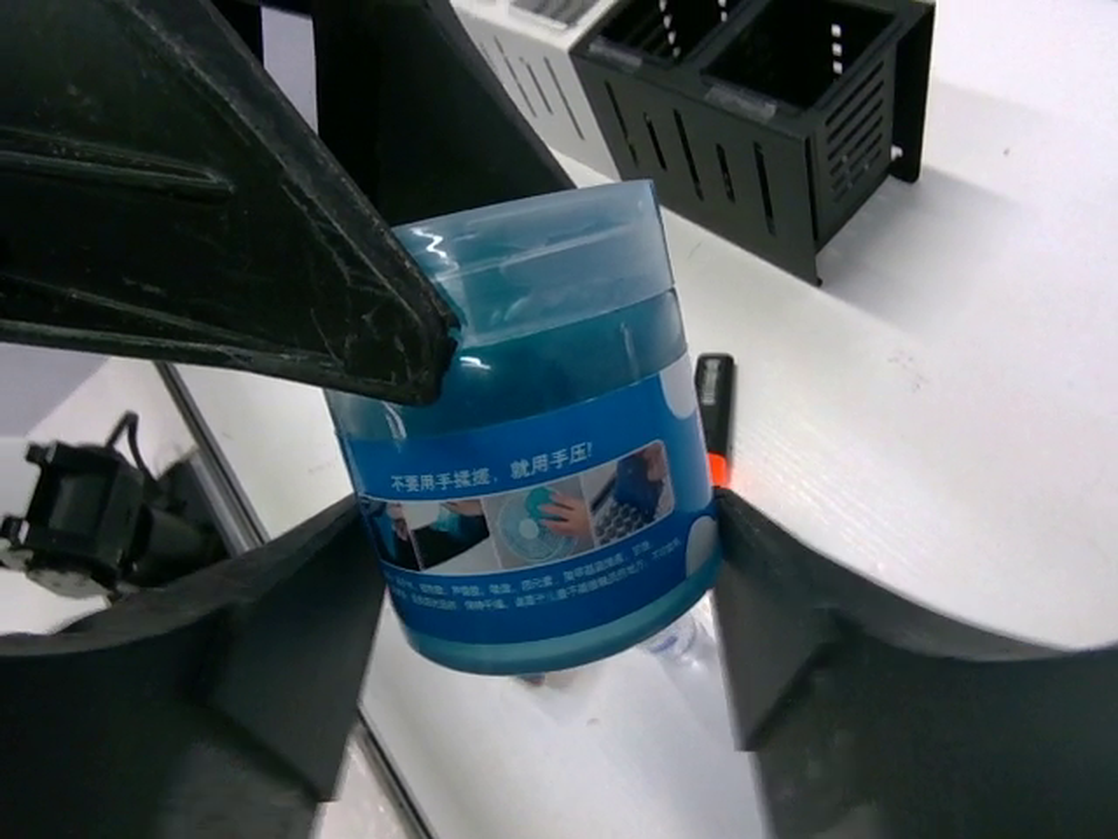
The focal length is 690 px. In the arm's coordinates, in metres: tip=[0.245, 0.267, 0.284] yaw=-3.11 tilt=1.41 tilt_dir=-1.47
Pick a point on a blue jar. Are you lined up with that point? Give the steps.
Blue jar: at (524, 437)
Where the gripper would land, going straight down: (547, 502)
Error right in the image ≈ 0.019 m, after correcting for the viewing angle (in raw pixels, the point is left of the landing spot)
Error up in the image ≈ -0.014 m, after correcting for the viewing angle (in raw pixels, the point is above the landing spot)
Image right, in the arm's axes = (cos(yaw), sin(yaw)) = (cos(-3.11), sin(-3.11)) = (-1.000, -0.032)
Image up, in the arm's axes = (-sin(yaw), cos(yaw)) = (0.032, -1.000)
Move = error right × image right + error up × image up = 0.019 × (-1.000, -0.032) + (-0.014) × (0.032, -1.000) = (-0.019, 0.013) m
Goal = tip + move = (0.245, 0.267) + (-0.019, 0.013) = (0.226, 0.280) m
Length of the move = √((-0.019)² + 0.013²) = 0.023 m
Lined up (within 0.02 m)? 0.023 ≥ 0.02, so no
